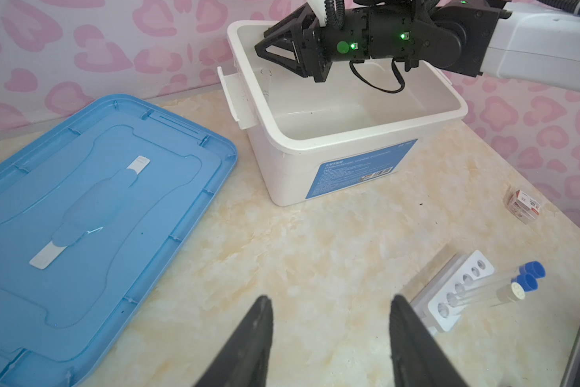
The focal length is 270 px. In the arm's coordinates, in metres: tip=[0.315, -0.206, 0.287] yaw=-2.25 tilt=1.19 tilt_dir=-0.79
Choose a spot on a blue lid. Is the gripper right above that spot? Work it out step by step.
Blue lid: at (85, 212)
Where the gripper would land: (261, 375)
Gap right in the picture ~ -0.246 m
Gap up in the picture ~ 0.154 m
Picture right, in the arm's axes = (cos(yaw), sin(yaw)) = (cos(-2.25), sin(-2.25)) = (-0.628, -0.778)
Picture up, in the arm's axes = (-sin(yaw), cos(yaw)) = (0.778, -0.628)
Move = gap right * picture right + gap up * picture up = -0.246 * (-0.628, -0.778) + 0.154 * (0.778, -0.628) = (0.274, 0.095) m
Target = tip + move = (0.315, -0.206) + (0.274, 0.095) = (0.589, -0.111) m
Length of the move = sqrt(0.274**2 + 0.095**2) = 0.290 m
Lined up (within 0.02 m)? 0.290 >= 0.02, so no
